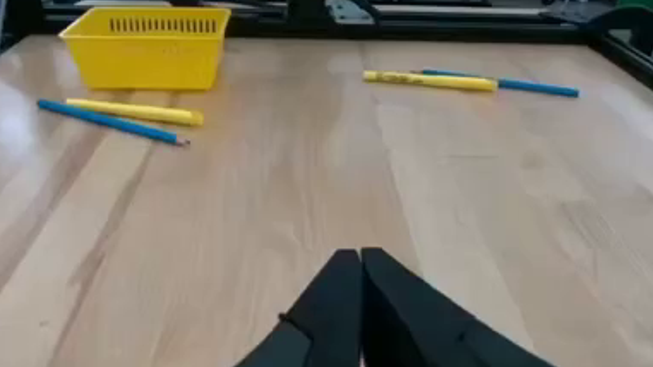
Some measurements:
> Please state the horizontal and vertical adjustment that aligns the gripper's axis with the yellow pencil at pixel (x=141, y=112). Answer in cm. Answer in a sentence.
In the tool frame, pointing the fingers straight at the yellow pencil at pixel (x=141, y=112) calls for a shift of 15.5 centimetres left and 6.4 centimetres down.
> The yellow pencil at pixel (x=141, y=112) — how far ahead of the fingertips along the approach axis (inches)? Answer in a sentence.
Counting only the direction the gripper points, the yellow pencil at pixel (x=141, y=112) is ahead of the jaw tips by 15.0 inches.
